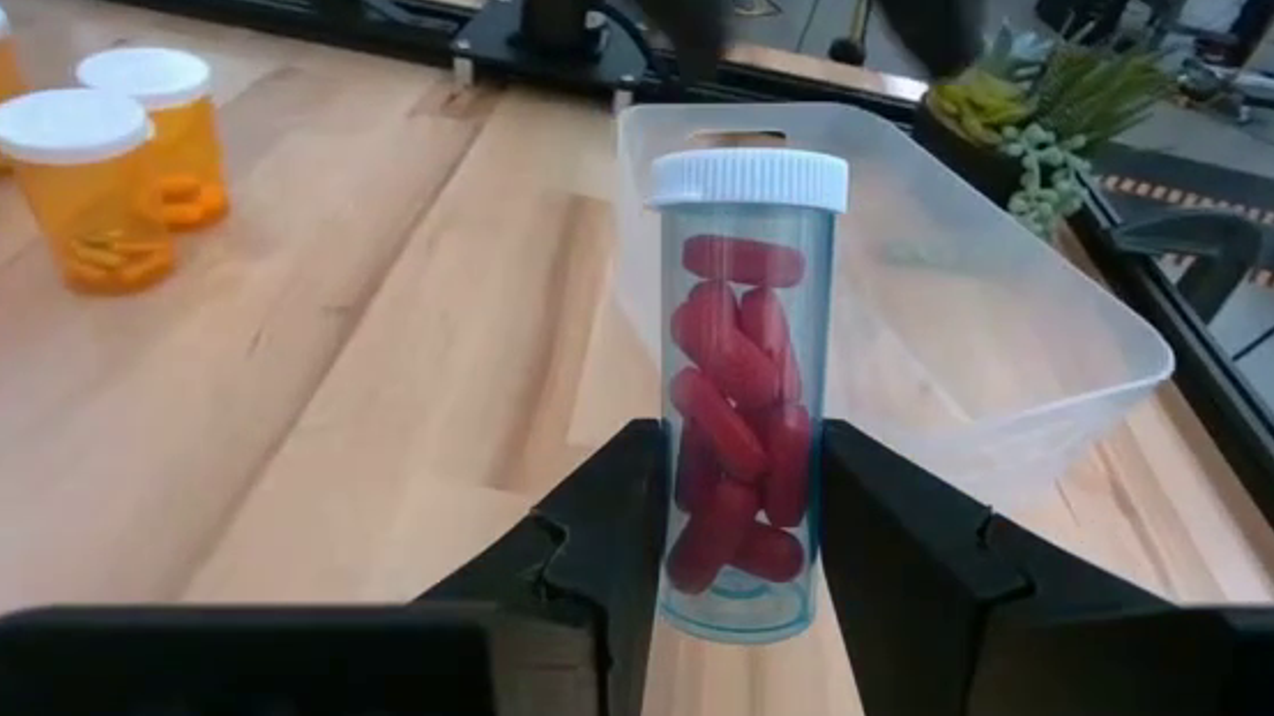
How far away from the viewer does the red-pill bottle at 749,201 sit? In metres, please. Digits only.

0.094

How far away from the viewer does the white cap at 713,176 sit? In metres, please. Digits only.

0.095

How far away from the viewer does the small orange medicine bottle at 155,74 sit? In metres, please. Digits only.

0.295

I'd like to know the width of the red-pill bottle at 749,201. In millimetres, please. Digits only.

21

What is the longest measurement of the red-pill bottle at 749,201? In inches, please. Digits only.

2.5

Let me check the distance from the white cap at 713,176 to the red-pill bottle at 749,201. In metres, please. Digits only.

0.006

